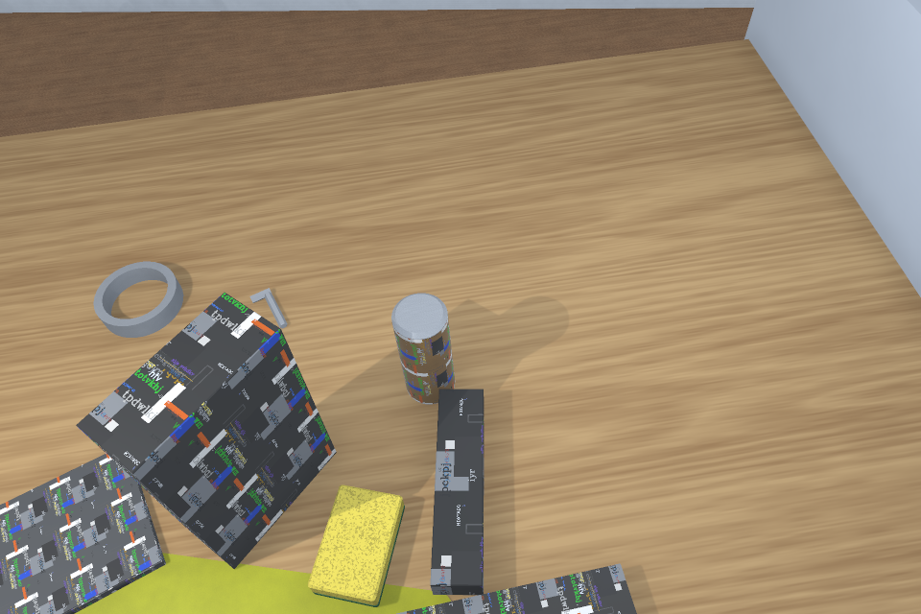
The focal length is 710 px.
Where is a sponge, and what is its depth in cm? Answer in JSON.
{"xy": [357, 546], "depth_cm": 64.4}
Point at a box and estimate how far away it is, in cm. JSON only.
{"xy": [459, 494], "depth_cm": 66.0}
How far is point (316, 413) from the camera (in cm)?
65.2
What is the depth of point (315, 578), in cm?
62.9
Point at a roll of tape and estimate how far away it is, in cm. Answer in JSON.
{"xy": [126, 281], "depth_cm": 86.4}
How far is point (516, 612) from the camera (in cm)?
61.0
